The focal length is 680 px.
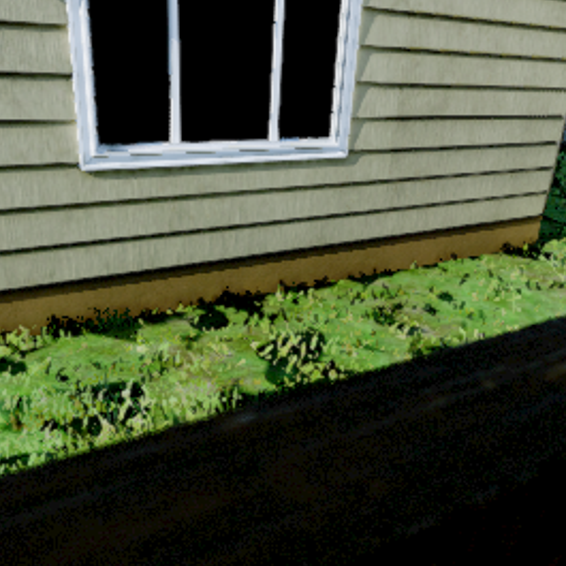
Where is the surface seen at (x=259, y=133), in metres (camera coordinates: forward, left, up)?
(5.06, 0.13, 1.03)

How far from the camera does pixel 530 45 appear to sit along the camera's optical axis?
6.06 metres

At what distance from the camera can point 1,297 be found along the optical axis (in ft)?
14.8

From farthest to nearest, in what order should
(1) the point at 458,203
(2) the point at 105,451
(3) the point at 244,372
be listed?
1. (1) the point at 458,203
2. (3) the point at 244,372
3. (2) the point at 105,451

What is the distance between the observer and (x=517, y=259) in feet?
22.1

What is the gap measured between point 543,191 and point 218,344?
4.09 m

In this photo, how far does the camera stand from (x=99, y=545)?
21 centimetres

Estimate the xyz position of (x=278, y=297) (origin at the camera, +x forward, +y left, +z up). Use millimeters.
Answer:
(5431, 7, -140)

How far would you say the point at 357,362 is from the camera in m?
4.59

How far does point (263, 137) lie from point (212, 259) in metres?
0.94

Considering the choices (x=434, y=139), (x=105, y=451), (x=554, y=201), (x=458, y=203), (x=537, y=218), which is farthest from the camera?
(x=554, y=201)

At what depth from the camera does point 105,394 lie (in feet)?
12.8

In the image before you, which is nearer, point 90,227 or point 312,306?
point 90,227

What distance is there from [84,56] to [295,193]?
5.72 feet

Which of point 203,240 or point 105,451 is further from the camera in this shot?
point 203,240

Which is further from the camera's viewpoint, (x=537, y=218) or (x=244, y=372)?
(x=537, y=218)

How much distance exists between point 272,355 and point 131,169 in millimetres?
1483

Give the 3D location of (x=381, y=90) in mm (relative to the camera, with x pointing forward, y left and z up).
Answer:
(5408, -787, 1451)

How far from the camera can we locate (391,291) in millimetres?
5764

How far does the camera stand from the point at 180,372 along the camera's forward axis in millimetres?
4269

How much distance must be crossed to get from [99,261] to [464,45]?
3.35m

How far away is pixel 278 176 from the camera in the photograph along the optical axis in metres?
5.20

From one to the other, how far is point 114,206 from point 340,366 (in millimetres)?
1783
